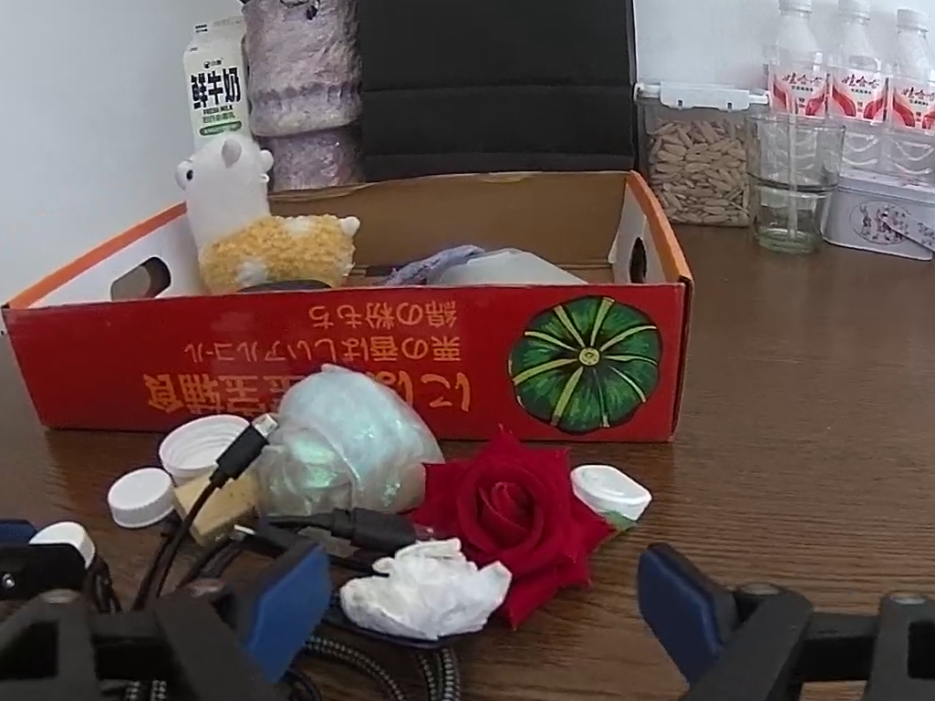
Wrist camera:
Which one's nearer, the white tissue near (430, 592) or the plush near (247, 246)?
Answer:
I'd say the white tissue.
If you measured the white tissue near (430, 592) with a tape, what would you get along its longest side?
Answer:
Estimated 4.4 cm.
Please estimate how far the white tissue near (430, 592) lies from the plush near (247, 246).
Answer:
Looks like 32.0 cm.
